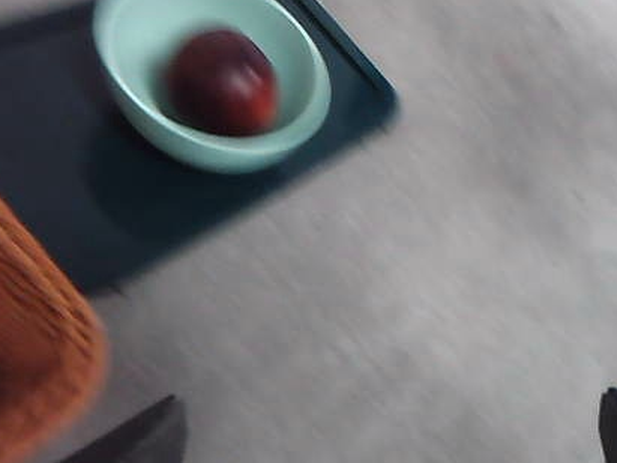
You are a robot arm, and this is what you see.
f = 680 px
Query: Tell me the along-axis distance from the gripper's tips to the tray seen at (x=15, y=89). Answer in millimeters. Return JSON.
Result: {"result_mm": 278}
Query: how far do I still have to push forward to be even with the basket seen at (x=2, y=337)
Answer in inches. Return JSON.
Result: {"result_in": 6.1}
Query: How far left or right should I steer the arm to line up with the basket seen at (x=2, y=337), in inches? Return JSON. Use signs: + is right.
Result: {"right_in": -6.6}
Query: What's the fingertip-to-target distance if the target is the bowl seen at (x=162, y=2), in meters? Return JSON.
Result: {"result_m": 0.353}
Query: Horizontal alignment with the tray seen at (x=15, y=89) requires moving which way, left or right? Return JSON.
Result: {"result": "left"}
